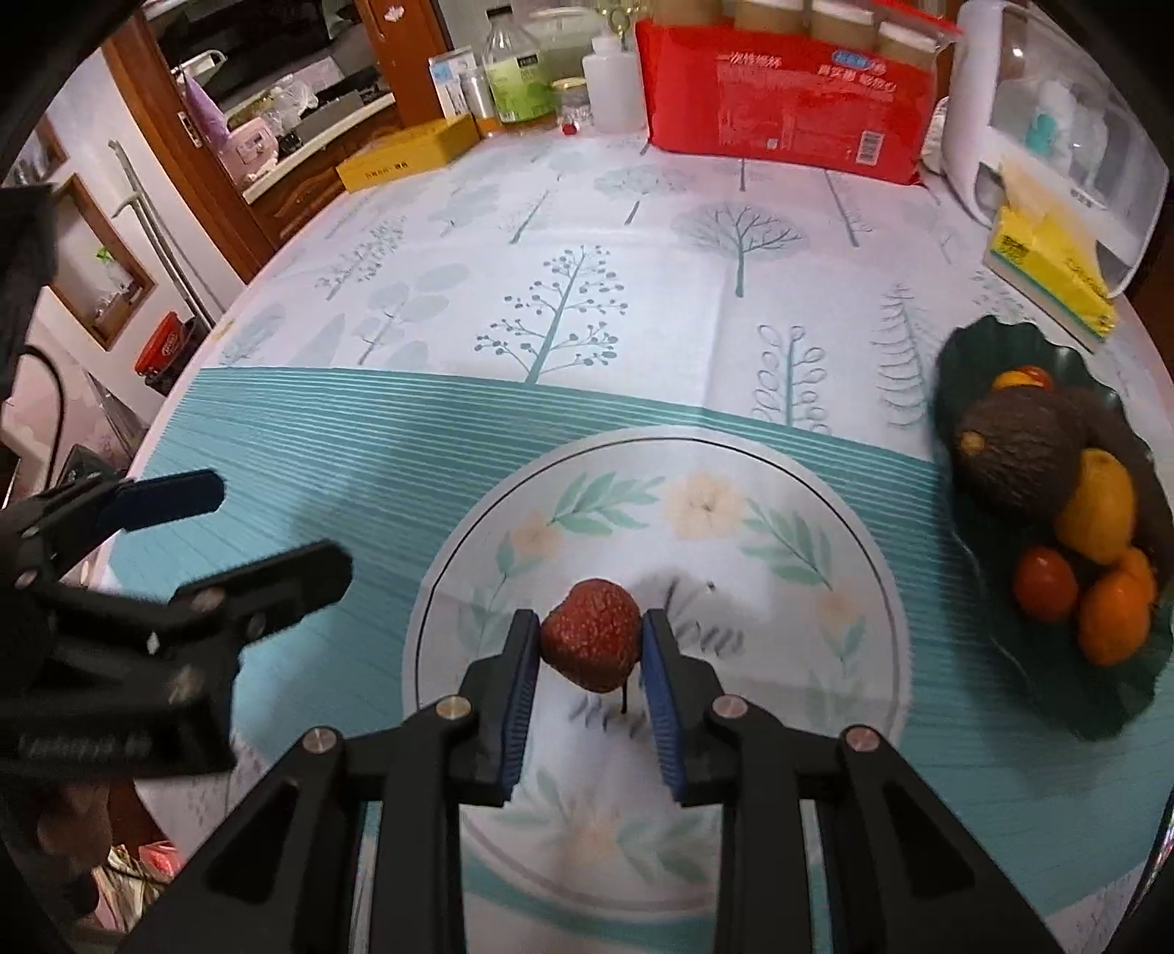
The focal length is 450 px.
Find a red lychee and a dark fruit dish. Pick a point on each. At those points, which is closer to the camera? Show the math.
Red lychee: at (591, 635), depth: about 11.3 cm
Dark fruit dish: at (962, 368), depth: about 15.6 cm
Compare the depths: 11.3 < 15.6
Closer to the camera: red lychee
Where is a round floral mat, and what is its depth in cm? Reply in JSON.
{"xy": [844, 514], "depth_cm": 16.4}
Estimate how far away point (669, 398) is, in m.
0.20
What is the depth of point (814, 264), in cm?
23.2
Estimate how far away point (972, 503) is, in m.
0.13
